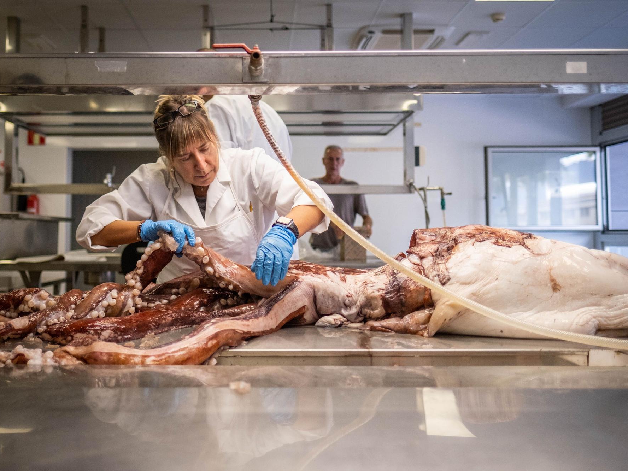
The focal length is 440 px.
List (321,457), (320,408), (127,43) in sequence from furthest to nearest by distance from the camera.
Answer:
(127,43) > (320,408) > (321,457)

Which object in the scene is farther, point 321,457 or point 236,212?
point 236,212

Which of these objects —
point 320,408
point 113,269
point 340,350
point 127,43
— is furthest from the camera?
point 127,43

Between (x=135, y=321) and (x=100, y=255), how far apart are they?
389cm

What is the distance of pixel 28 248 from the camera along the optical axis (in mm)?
4578

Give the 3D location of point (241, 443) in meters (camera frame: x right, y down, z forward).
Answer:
(-0.12, 0.35, 0.74)

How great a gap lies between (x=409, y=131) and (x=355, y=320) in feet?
8.62

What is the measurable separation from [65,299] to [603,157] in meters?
8.70

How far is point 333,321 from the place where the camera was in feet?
5.64

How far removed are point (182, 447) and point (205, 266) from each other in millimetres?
937

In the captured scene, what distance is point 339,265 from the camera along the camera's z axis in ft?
12.9

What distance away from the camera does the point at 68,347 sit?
121 cm

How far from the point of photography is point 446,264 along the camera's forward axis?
171 cm

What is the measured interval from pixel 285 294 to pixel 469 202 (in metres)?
6.67

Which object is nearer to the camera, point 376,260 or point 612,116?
point 376,260

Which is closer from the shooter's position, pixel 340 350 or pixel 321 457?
pixel 321 457

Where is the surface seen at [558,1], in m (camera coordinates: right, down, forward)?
(2.56, -2.45, 4.62)

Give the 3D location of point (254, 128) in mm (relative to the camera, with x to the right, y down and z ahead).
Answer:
(-415, -754, 3108)

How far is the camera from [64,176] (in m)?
7.25

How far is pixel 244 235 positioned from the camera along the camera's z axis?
2.19 meters

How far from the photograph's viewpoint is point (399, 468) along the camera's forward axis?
682 mm

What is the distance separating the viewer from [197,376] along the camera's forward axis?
1.04m

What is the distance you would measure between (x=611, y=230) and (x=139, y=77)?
847 cm
